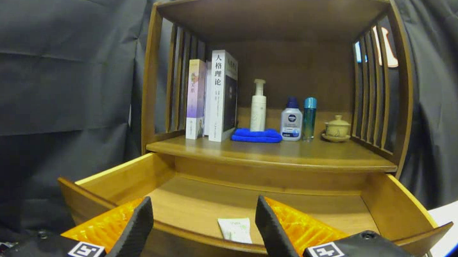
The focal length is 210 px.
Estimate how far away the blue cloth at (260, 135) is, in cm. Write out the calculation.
Physical size ≈ 12.8 cm
Endpoints: (232, 135), (280, 136)
Size in pixels = √((280 - 232)² + (136 - 135)²) = 48 px
Depth = focal length × physical size / size in pixels = 210 × 12.8 / 48 = 56.0 cm
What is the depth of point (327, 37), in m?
0.560
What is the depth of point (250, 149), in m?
0.457
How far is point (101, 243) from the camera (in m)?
0.073
